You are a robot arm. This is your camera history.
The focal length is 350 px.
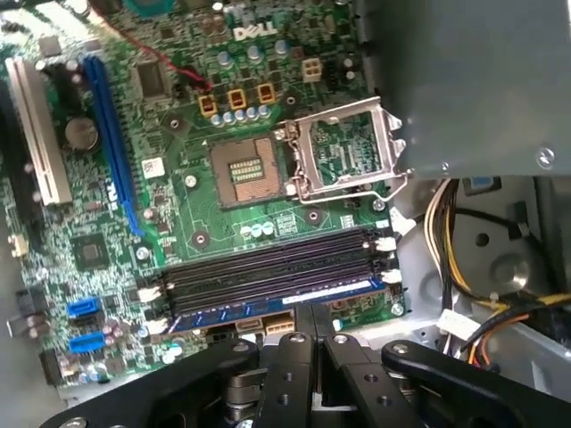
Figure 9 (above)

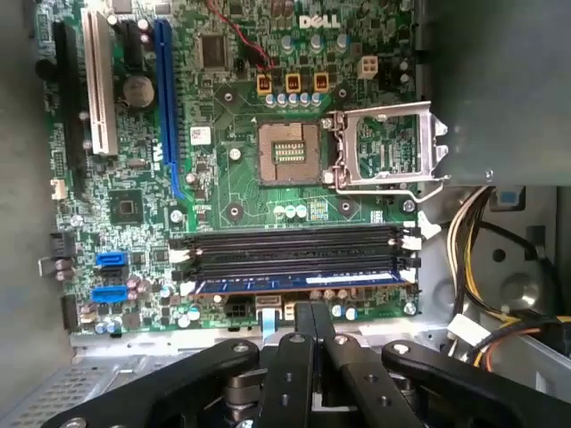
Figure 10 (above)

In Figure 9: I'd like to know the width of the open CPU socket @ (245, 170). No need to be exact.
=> 4cm
